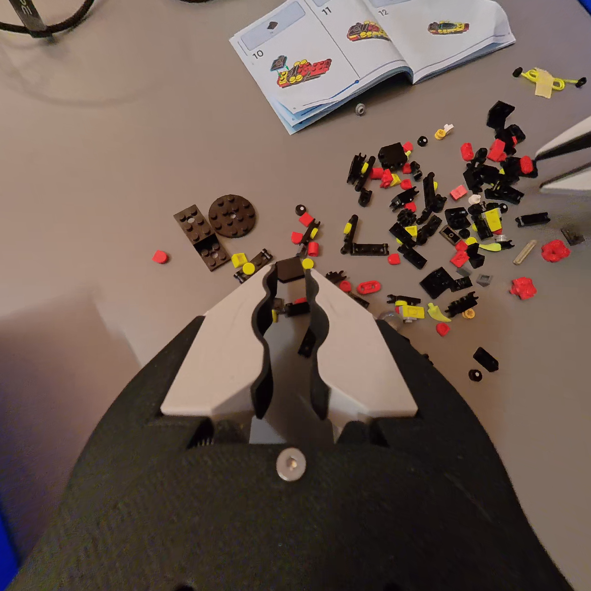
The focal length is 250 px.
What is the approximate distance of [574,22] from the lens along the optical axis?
0.874ft

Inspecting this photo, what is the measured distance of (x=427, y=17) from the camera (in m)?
0.237

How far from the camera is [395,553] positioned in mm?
40

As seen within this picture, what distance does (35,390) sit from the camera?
0.140 meters

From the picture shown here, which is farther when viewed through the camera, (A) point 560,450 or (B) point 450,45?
(B) point 450,45

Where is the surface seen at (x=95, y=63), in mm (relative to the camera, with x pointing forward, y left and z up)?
(188, 152, 176)

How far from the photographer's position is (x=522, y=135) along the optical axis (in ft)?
0.711

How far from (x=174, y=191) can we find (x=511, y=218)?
0.871ft

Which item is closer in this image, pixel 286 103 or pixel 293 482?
pixel 293 482

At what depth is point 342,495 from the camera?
0.151 feet

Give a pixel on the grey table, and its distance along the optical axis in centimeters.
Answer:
(127, 144), 17.8 centimeters

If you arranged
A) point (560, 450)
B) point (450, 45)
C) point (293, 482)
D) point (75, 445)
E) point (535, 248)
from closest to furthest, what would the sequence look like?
1. point (293, 482)
2. point (75, 445)
3. point (560, 450)
4. point (535, 248)
5. point (450, 45)

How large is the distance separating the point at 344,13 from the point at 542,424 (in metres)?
0.342

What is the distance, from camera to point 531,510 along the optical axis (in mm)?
158

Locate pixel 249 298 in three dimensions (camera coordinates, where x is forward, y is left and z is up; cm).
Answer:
(10.6, 2.0, -0.1)

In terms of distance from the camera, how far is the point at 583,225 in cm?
21.2

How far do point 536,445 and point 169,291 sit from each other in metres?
0.266

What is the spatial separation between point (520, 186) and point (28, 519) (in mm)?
400
